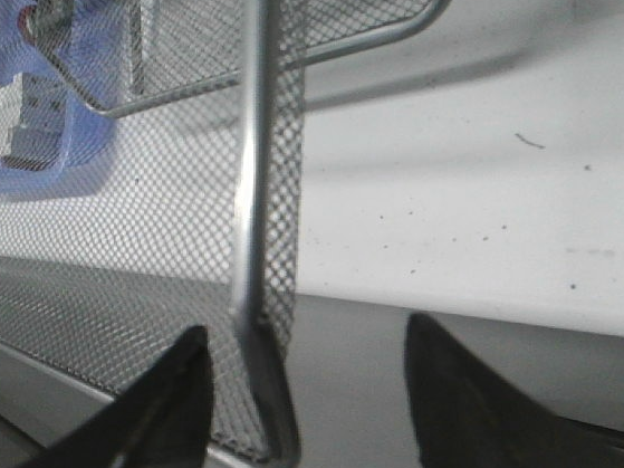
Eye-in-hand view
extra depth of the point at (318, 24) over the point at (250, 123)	168 mm.
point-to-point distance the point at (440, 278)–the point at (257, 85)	140 mm.
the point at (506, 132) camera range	192 mm.
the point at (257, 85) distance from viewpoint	83 mm.
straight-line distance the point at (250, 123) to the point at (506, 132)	134 mm.
